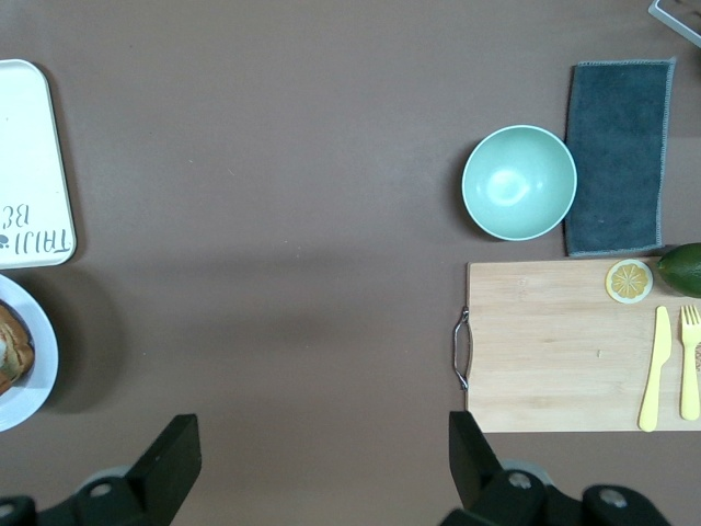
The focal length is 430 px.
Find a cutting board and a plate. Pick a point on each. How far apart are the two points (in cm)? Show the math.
Cutting board: pixel (561, 351), depth ≈ 56.3 cm
Plate: pixel (27, 395), depth ≈ 58.2 cm
Offset across the image ≈ 73.2 cm
Depth offset = 58.2 − 56.3 = 1.9 cm
Straight-line distance = √(offset across the image² + depth offset²) = √(73.2² + 1.9²) = 73.2 cm
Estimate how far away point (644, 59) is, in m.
0.519
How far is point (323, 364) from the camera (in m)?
0.589
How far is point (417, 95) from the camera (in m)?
0.534
